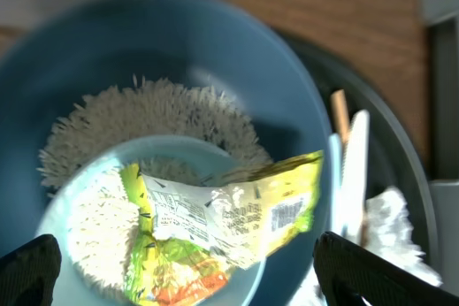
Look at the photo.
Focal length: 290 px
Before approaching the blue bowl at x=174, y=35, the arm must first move 0.007 m left and 0.058 m up.
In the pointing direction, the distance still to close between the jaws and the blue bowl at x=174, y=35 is 0.099 m.
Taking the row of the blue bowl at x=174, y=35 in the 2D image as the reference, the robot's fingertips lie below it.
